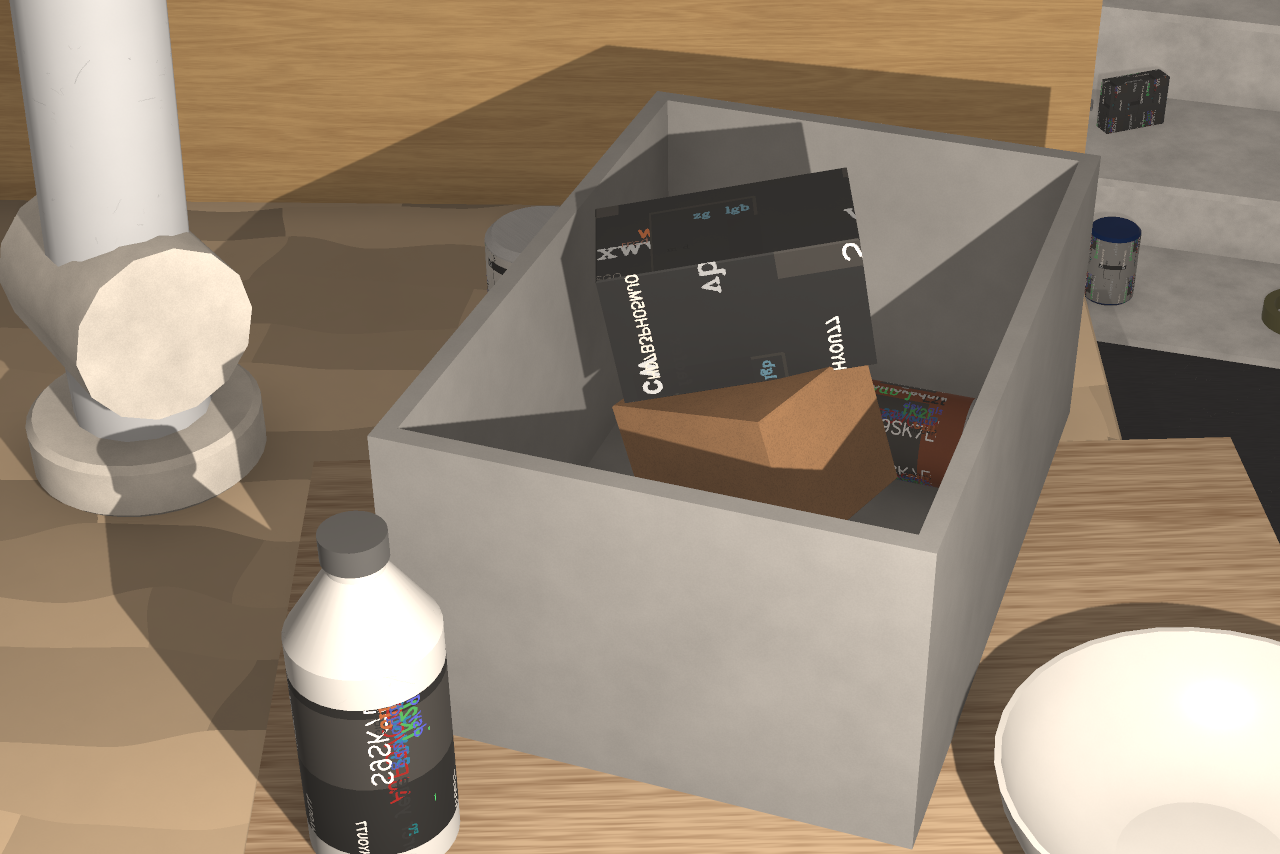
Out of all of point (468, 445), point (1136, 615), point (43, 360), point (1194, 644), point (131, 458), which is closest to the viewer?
point (468, 445)

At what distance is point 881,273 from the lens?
4.042ft

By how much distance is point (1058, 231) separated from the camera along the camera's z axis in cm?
108.4

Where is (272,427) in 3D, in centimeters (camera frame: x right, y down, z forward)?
(-21.9, 0.0, 124.9)

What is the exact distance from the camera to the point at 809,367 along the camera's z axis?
1066 mm

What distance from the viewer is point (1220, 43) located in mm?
2965

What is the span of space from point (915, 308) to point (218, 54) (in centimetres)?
51.9

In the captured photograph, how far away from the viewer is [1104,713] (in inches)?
38.87

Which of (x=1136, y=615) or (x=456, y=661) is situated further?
(x=1136, y=615)

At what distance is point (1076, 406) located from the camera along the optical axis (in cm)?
125.6

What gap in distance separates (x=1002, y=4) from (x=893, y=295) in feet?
0.853

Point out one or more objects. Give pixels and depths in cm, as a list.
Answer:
- box (733, 285): 103.3 cm

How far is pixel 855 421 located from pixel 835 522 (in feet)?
0.694

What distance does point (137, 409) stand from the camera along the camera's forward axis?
1141mm

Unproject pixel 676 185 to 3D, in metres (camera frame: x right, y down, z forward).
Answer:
(0.022, -0.144, 1.249)

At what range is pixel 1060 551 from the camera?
1.138 meters

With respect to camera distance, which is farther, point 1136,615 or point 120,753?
point 1136,615

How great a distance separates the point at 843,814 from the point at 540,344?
297 mm
